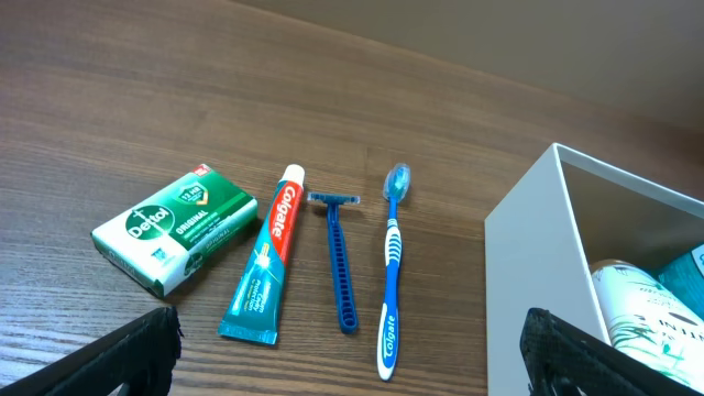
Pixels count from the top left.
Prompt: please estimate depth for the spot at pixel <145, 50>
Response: about 389 millimeters

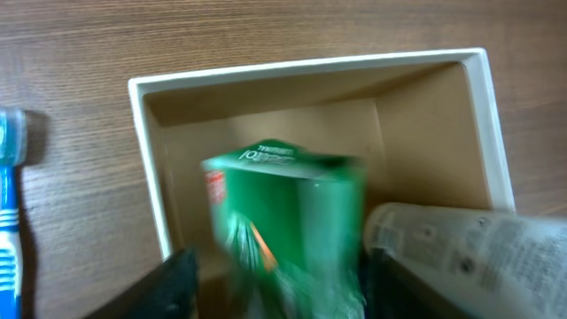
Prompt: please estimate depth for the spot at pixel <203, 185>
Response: about 213 millimeters

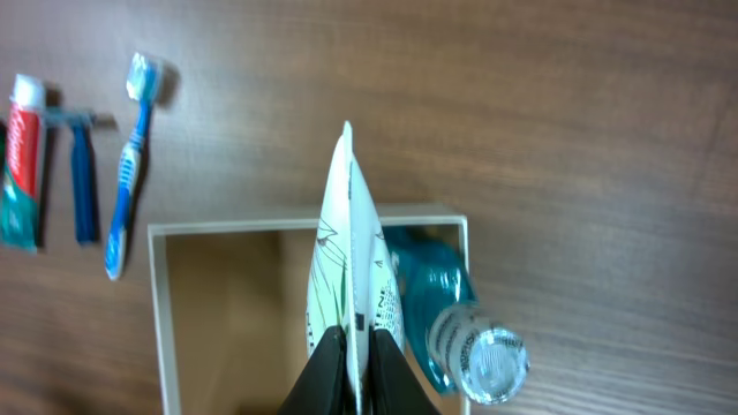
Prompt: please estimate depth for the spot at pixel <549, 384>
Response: about 320 millimeters

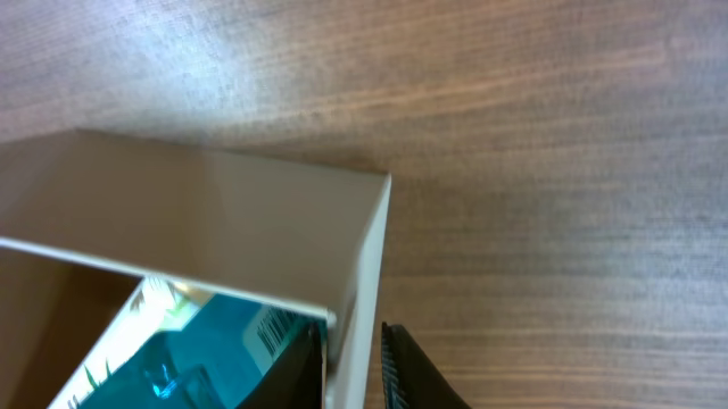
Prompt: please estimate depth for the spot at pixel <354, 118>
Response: about 171 millimeters

